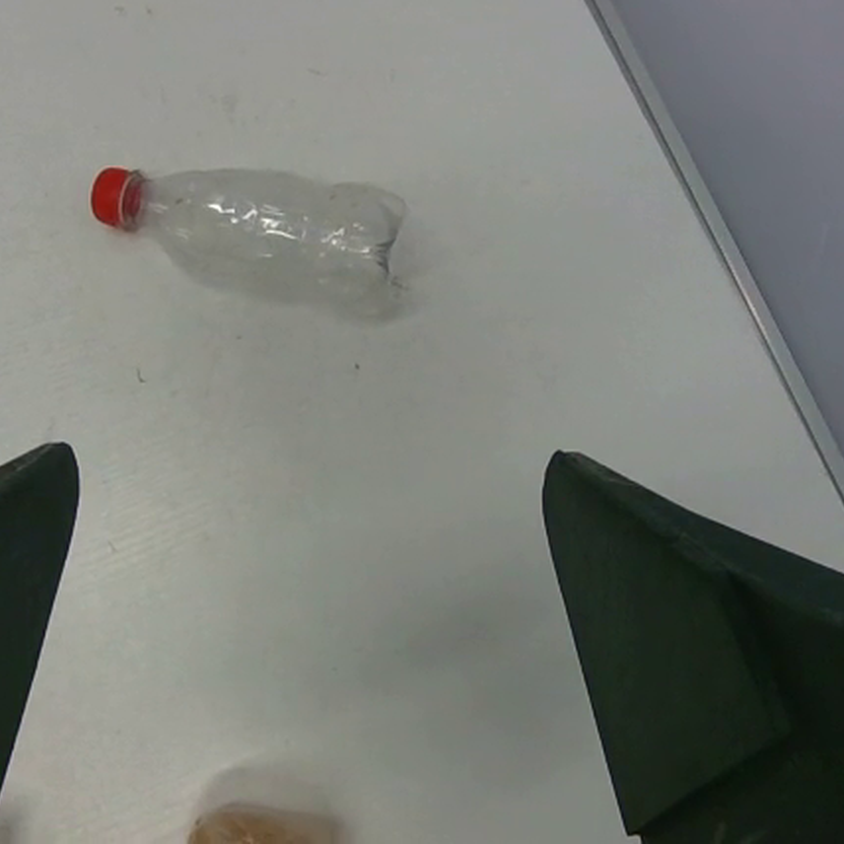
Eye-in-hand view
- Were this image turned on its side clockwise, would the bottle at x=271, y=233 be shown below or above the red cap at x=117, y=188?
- below
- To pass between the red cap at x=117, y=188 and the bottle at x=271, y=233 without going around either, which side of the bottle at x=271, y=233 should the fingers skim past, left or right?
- left
